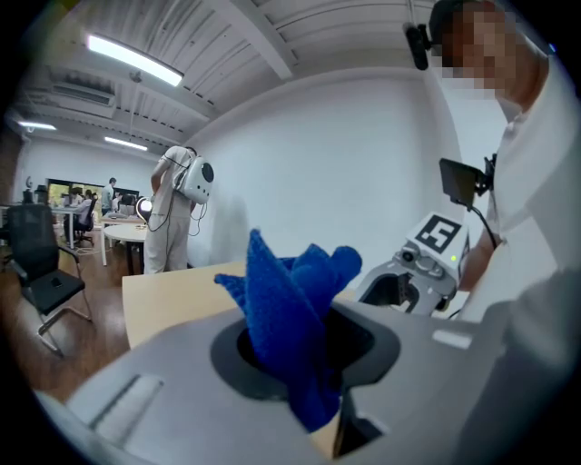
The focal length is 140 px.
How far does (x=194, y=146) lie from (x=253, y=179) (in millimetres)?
2002

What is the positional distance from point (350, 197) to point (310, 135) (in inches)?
23.86

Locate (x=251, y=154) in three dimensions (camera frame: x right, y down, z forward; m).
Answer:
(-0.414, -0.762, 1.260)

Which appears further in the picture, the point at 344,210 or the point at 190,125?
the point at 190,125

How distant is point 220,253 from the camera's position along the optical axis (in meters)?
1.476

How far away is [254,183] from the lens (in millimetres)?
1229

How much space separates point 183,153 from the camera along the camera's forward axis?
0.850 metres

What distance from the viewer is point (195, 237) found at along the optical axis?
1.785 meters

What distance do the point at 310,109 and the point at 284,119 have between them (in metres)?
0.266

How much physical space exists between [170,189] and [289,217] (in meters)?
0.980

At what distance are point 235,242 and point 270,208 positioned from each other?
555mm

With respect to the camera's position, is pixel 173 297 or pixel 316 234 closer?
pixel 173 297

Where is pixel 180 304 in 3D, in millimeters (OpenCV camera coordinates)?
(-453, 303, 419)

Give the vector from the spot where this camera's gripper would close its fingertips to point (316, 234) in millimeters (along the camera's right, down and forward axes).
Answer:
(159, -18, 846)

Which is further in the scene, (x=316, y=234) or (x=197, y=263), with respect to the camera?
(x=197, y=263)

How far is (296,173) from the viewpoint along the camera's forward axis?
102.6 centimetres

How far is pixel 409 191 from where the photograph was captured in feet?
2.178

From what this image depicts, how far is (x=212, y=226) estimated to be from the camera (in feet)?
5.094

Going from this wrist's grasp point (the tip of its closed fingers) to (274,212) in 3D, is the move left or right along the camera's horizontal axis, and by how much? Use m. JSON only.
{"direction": "left", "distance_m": 0.158}

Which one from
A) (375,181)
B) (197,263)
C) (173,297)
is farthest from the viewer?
(197,263)

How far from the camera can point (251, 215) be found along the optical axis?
1237 mm

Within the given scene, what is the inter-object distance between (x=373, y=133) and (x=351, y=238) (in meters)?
0.746

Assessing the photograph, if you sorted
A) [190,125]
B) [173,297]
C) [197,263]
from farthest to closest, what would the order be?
[190,125], [197,263], [173,297]

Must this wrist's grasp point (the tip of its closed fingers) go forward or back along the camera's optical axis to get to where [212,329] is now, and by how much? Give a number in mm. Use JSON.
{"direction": "back", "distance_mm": 54}

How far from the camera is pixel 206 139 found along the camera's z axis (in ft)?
5.907

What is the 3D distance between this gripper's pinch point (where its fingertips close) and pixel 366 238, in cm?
82.7

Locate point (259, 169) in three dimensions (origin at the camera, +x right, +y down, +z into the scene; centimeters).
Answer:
(-31.5, -56.9, 120.7)
